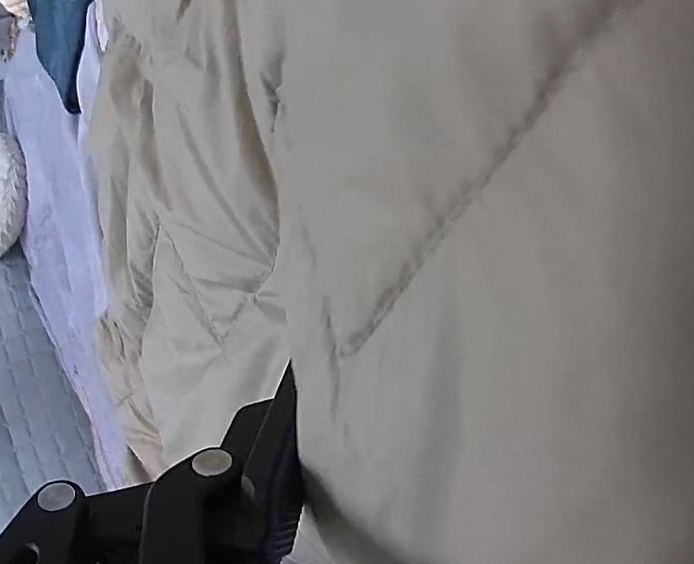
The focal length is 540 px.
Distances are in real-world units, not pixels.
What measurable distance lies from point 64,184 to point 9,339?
719 mm

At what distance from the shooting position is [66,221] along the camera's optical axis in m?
0.879

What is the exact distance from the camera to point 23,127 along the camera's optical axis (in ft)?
4.214

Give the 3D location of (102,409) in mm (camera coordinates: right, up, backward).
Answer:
(-515, -274, -1023)

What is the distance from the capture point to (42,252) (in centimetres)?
125.7

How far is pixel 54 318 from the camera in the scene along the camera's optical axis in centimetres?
125.2

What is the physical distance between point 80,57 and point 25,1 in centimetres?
27.3

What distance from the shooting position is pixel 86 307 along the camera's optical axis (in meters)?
0.874

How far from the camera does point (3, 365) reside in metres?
1.251

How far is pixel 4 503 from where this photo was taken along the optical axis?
107.4cm

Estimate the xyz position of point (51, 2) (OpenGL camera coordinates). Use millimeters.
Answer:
(-470, 408, -653)

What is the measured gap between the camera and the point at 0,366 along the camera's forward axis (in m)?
1.247

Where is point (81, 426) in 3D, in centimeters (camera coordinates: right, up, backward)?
(-69.7, -38.6, -124.8)

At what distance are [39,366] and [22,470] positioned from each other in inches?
11.42

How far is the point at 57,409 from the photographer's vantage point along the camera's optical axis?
4.096 ft
